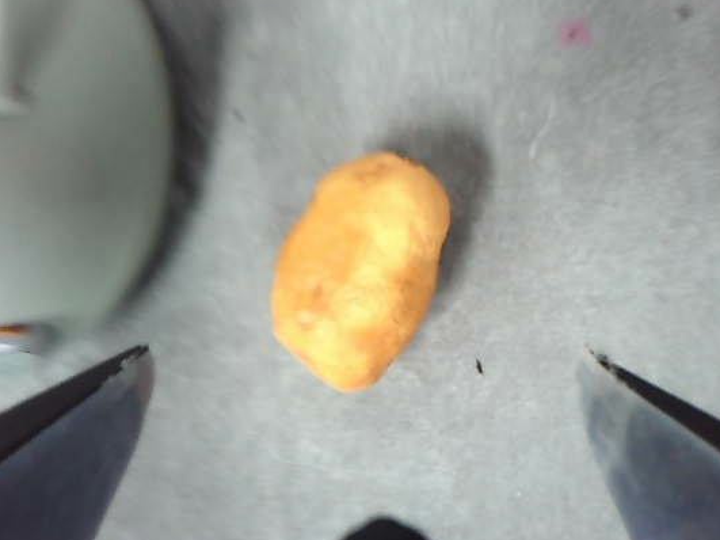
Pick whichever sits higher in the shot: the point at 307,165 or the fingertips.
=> In the shot, the point at 307,165 appears higher than the fingertips.
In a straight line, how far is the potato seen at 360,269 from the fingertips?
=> 84 mm from the fingertips.
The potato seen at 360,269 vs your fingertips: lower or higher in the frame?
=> In the frame, the potato seen at 360,269 appears higher than the fingertips.
